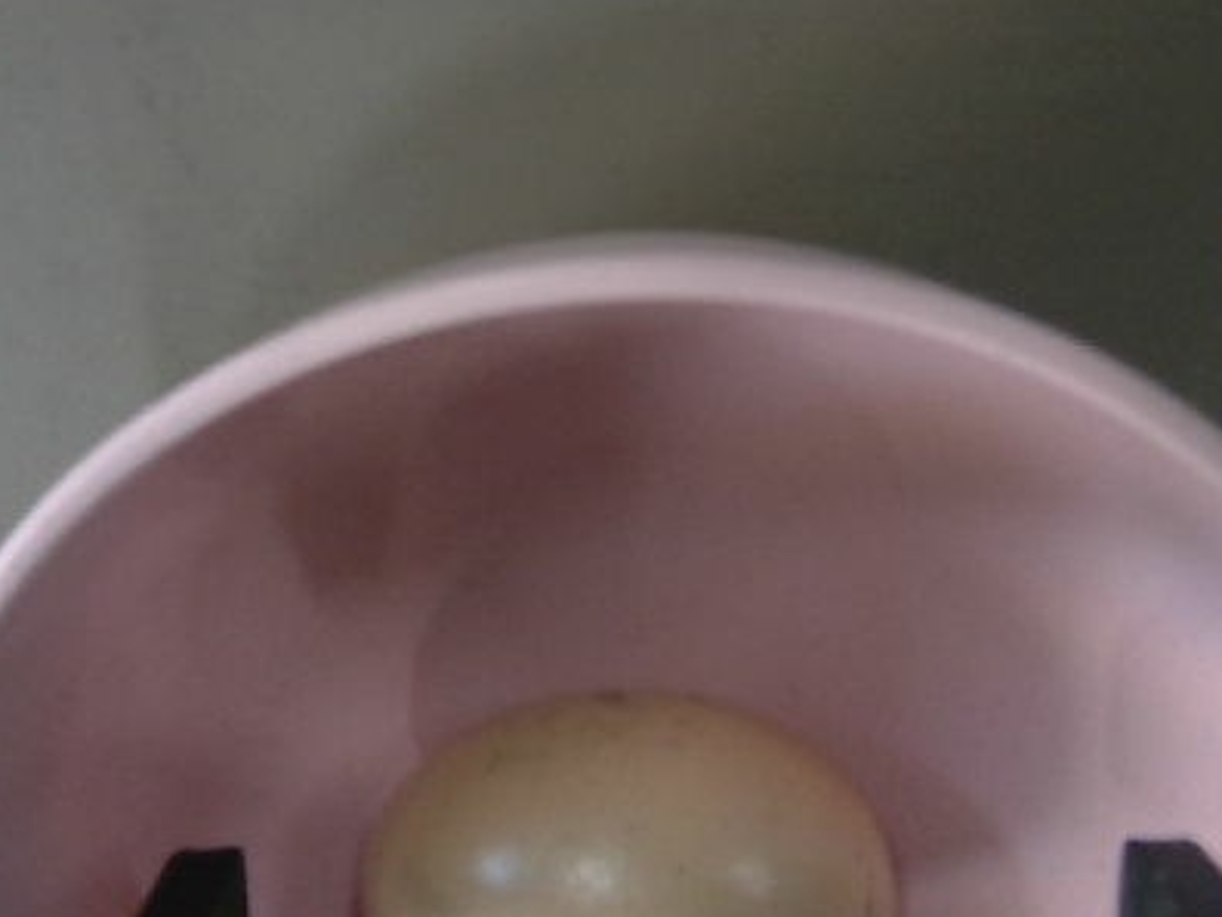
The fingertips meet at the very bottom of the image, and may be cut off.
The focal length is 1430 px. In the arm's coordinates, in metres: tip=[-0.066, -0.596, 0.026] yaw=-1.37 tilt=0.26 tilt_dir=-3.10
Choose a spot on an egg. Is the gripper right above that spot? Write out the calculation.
Egg: pixel (631, 878)
Spot straight below the gripper: (674, 878)
Offset right in the image ≈ -0.004 m
Offset up in the image ≈ 0.008 m
Image right, in the arm's axes = (cos(yaw), sin(yaw)) = (cos(-1.37), sin(-1.37)) = (0.199, -0.980)
Image up, in the arm's axes = (-sin(yaw), cos(yaw)) = (0.980, 0.199)
Move = offset right * image right + offset up * image up = -0.004 * (0.199, -0.980) + 0.008 * (0.980, 0.199) = (0.007, 0.006) m
New position = tip + move = (-0.066, -0.596) + (0.007, 0.006) = (-0.059, -0.590) m
Distance to move = sqrt(0.007^2 + 0.006^2) = 0.009 m
Lined up (within 0.02 m)? 0.009 < 0.02, so yes
